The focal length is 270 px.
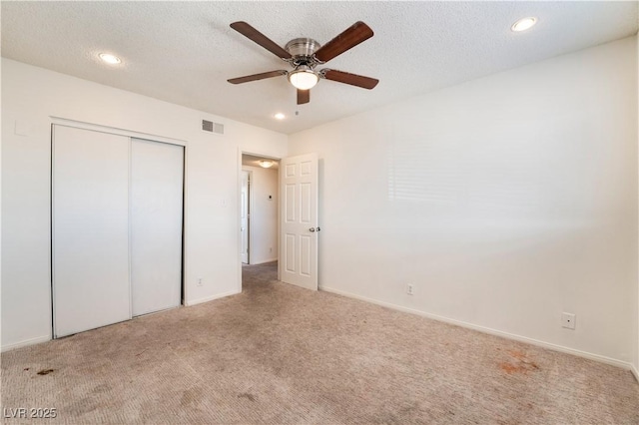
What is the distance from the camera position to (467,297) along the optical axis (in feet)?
9.30

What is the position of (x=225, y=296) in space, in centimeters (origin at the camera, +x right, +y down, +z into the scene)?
(-133, 119, 379)

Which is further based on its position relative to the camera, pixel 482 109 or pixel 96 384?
pixel 482 109

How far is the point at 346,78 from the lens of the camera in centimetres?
216

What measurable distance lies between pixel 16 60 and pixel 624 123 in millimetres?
5070

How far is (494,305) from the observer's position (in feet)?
8.77

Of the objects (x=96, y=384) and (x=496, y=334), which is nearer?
(x=96, y=384)

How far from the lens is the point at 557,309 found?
7.76 ft

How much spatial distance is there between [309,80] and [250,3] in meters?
0.61

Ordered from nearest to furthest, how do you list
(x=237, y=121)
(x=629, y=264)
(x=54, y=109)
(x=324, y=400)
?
(x=324, y=400) < (x=629, y=264) < (x=54, y=109) < (x=237, y=121)

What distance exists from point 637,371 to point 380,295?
2172mm

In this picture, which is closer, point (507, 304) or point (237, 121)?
point (507, 304)

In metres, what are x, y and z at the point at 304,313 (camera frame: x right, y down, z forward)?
(-0.18, 1.20, 3.20)

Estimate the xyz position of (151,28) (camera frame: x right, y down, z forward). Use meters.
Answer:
(-1.23, -1.34, 1.97)

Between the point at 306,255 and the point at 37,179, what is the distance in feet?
10.3

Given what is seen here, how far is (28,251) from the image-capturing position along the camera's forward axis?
2430mm

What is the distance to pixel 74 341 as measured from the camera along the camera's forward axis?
252 cm

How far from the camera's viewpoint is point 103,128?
2852 millimetres

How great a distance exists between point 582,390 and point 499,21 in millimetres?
2631

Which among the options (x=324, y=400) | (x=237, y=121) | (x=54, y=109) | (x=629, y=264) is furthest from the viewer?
(x=237, y=121)

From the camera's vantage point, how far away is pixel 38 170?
8.11ft

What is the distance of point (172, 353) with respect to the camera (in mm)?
2314

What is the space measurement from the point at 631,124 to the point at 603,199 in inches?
23.2
